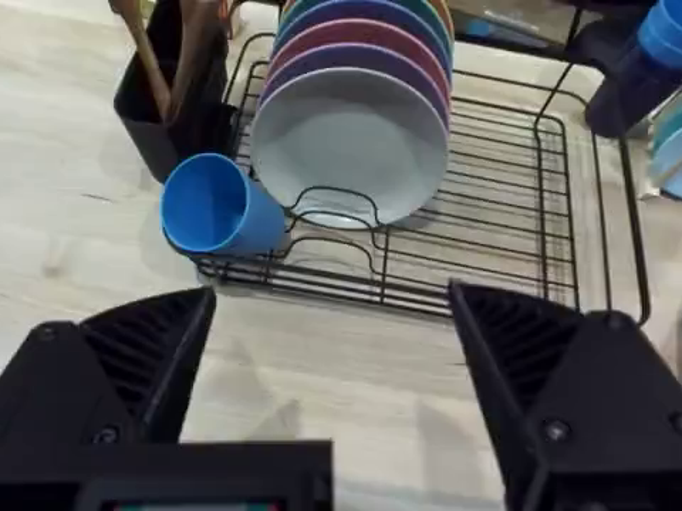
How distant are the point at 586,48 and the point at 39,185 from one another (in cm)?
130.8

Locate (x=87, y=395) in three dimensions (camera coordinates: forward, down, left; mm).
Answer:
(121, 33, 60)

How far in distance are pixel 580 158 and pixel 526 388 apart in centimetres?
54.2

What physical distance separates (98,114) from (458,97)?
1.321ft

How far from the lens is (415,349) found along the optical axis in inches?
18.95

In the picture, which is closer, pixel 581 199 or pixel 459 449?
pixel 459 449

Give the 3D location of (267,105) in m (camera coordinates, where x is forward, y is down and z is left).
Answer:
(0.421, -0.123, 0.060)

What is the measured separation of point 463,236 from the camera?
0.54 meters

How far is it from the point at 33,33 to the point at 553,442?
0.68m

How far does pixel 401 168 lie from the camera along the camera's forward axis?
0.48 m

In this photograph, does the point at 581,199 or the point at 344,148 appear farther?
the point at 581,199

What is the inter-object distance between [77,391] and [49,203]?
439mm

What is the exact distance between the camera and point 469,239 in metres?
0.54

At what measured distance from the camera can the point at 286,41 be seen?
45.3cm

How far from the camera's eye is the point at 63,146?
52.1cm

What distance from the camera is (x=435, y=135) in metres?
0.44

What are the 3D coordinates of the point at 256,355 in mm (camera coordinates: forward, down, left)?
(459, 89, 75)

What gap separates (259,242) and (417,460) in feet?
0.74

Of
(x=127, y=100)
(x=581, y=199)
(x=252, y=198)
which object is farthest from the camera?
(x=581, y=199)

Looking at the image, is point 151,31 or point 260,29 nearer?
point 151,31

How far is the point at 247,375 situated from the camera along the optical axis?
0.45m

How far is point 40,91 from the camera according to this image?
546 millimetres

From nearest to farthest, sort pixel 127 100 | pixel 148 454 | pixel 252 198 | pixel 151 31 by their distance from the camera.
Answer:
pixel 148 454
pixel 252 198
pixel 127 100
pixel 151 31
